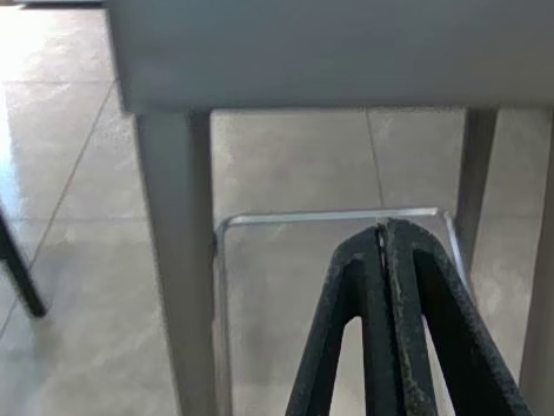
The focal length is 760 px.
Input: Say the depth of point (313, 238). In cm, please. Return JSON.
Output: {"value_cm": 137.7}
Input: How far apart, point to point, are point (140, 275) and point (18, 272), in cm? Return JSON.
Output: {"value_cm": 21.4}
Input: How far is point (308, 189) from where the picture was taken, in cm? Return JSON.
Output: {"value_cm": 152.9}
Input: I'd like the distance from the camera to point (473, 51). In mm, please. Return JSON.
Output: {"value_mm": 544}
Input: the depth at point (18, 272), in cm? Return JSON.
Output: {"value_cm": 115.7}
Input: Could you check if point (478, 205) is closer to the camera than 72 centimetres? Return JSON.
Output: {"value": false}
